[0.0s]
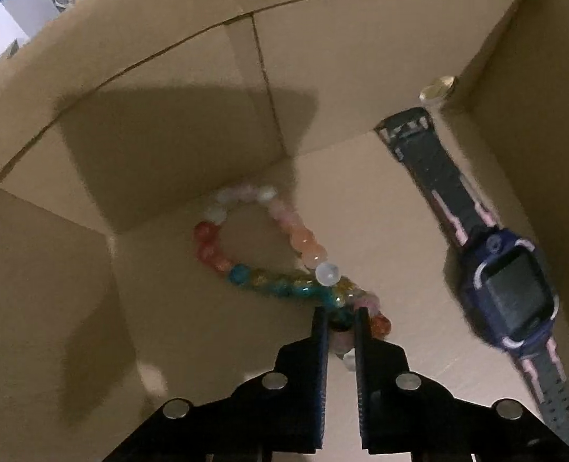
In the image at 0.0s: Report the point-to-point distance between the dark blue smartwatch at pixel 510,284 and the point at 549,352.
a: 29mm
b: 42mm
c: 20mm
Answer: b
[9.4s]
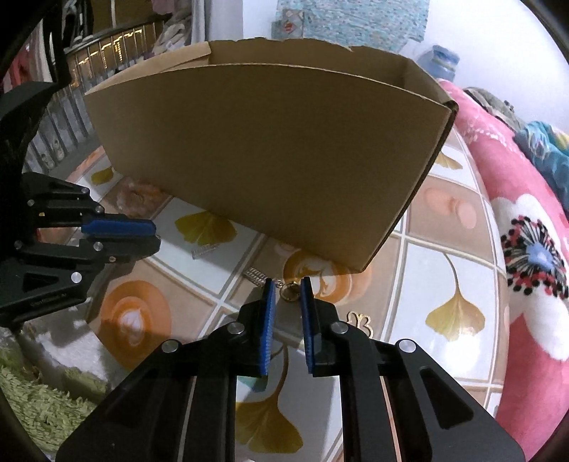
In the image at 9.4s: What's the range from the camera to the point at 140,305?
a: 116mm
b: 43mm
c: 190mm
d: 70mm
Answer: a
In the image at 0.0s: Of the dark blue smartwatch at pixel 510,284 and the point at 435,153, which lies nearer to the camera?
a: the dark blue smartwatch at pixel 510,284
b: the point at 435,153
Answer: a
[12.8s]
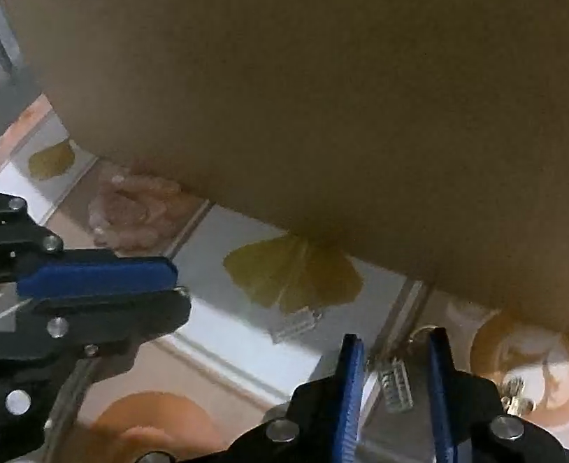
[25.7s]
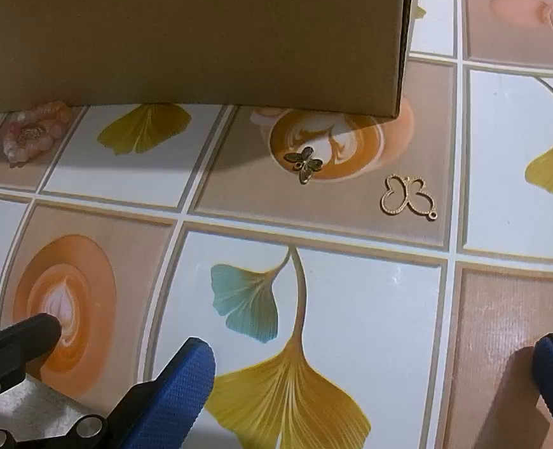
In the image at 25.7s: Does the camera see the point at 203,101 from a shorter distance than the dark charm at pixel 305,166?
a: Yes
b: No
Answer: b
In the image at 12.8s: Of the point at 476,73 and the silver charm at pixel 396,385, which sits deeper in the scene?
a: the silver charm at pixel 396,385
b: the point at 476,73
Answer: a
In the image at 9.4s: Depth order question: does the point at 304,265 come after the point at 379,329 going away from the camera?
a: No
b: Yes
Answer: b
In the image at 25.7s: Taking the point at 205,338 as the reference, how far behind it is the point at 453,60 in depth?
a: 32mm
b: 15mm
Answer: a
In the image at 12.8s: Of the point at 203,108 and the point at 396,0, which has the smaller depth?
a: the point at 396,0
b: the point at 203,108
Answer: a
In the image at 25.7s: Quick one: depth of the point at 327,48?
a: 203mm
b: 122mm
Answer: b
